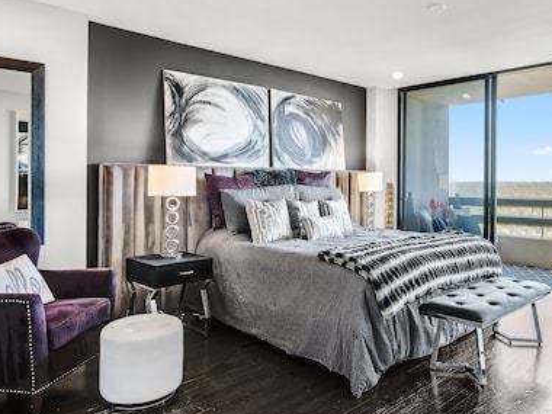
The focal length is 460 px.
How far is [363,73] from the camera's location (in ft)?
18.6

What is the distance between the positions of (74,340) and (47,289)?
51 cm

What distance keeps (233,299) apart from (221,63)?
2534 millimetres

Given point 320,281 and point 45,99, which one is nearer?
point 320,281

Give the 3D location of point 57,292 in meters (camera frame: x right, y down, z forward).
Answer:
(-1.45, 0.58, 3.26)

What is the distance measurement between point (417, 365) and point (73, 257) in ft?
9.33

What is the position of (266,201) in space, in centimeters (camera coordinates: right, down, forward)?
(-8, -6, 442)

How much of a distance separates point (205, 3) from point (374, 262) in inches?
93.3

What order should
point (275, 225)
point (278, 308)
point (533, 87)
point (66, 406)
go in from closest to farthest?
point (66, 406) → point (278, 308) → point (275, 225) → point (533, 87)

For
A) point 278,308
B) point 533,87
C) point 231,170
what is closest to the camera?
point 278,308

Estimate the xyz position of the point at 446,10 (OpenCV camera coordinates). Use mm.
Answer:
(1372, -1573, 3542)

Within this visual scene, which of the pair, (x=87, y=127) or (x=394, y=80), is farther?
(x=394, y=80)

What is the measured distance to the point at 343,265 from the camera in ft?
9.64

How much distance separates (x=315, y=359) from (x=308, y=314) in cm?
30

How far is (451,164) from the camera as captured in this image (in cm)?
588

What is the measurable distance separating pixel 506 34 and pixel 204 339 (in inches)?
149

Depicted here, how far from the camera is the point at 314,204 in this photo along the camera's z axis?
4.58 metres

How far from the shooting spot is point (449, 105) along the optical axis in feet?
19.5

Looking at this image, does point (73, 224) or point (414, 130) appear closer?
point (73, 224)

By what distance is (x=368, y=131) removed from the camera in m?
6.49

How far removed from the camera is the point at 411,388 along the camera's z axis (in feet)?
8.99

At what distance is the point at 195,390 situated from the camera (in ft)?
9.34

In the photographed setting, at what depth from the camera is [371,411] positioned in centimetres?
247
